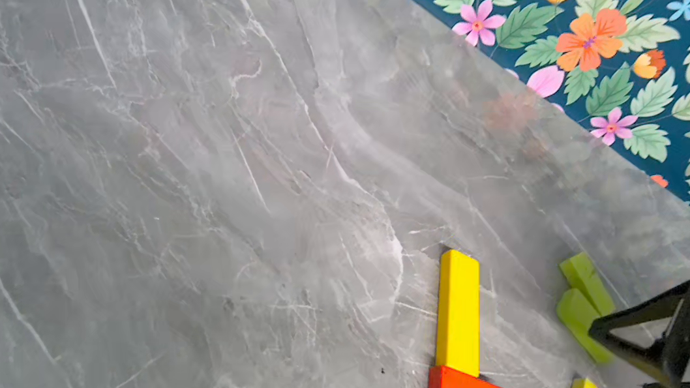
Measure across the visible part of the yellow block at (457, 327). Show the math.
Real span ≈ 8.7 cm
Opposite edges: (457, 370), (459, 251)
Apparent span = sqrt((459 - 457)^2 + (370 - 251)^2) = 119 px
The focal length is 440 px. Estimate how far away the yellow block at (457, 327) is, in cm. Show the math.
Distance = focal length * real span / apparent span = 440 * 8.7 / 119 = 32.2 cm
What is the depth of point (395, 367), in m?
0.301
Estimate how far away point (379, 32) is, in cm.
45.2
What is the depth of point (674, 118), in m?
0.557
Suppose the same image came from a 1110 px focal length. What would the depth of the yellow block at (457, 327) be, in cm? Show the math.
Distance = focal length * real span / apparent span = 1110 * 8.7 / 119 = 81.2 cm
